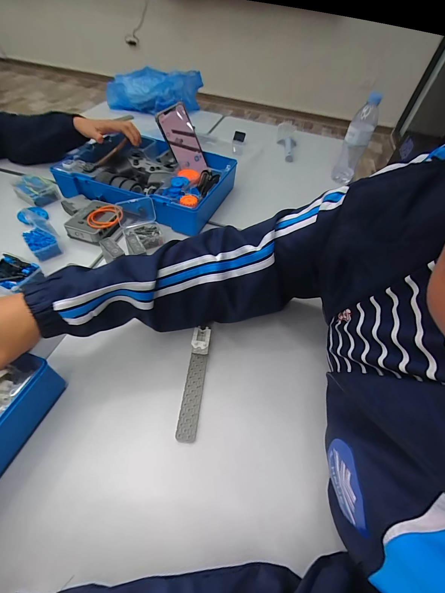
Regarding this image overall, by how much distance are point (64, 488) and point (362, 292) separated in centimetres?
39.3

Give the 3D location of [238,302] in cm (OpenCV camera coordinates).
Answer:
(2.3, 0.9, 36.1)

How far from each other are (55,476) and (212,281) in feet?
0.963

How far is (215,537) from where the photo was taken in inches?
10.86

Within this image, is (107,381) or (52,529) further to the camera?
(107,381)

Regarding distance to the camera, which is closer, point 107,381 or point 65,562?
point 65,562

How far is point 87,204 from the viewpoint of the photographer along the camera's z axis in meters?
0.572

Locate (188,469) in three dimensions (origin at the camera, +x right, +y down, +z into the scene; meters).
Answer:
(-0.042, 0.211, 0.317)

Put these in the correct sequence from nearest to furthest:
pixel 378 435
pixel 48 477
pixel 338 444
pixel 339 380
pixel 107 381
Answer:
pixel 378 435
pixel 338 444
pixel 339 380
pixel 48 477
pixel 107 381

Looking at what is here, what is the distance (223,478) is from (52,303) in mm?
280

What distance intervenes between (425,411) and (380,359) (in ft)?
0.199

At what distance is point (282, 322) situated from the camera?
17.96 inches

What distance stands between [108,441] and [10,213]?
55.6cm

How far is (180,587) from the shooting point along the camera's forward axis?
207 mm

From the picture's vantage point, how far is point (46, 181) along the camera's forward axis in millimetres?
611

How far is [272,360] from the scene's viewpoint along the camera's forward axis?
0.415m

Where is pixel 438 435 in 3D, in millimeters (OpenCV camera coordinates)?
(126, 81, 151)

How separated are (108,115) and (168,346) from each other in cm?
110.4

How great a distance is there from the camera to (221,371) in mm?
393

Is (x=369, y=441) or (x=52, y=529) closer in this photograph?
(x=369, y=441)

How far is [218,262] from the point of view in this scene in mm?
329

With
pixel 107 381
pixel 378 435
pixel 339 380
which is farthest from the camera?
pixel 107 381

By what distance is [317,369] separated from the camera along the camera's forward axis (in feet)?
1.328
